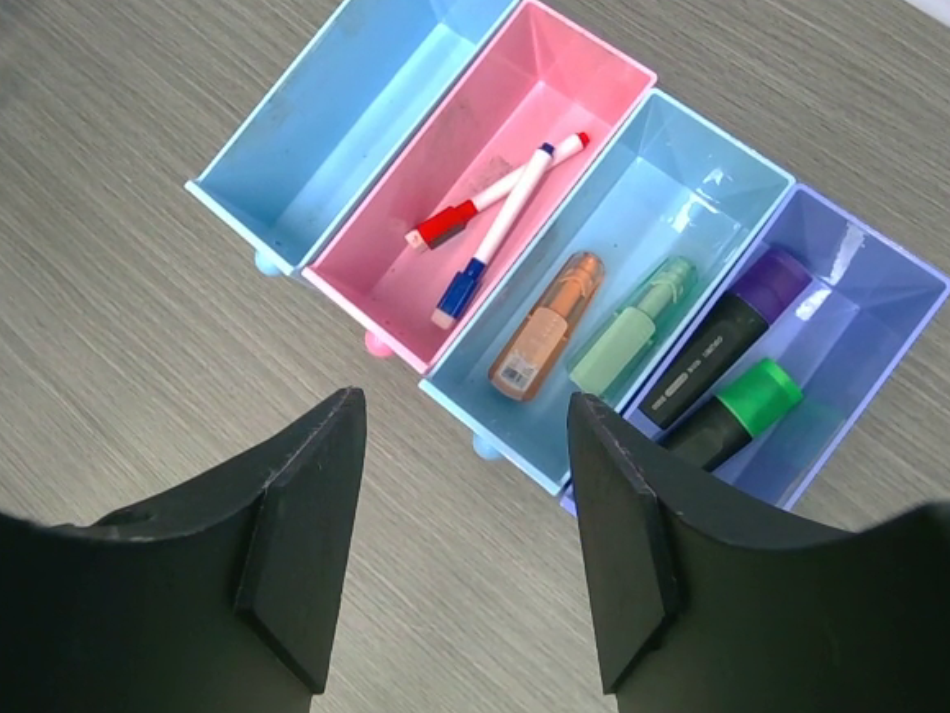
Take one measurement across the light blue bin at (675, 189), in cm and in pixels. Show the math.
True span: about 17.8 cm
Opposite edges: (479, 451), (724, 133)
Apparent span = sqrt((724 - 479)^2 + (451 - 133)^2) = 401 px
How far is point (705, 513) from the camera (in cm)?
7.8
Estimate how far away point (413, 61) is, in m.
0.374
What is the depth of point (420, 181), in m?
0.323
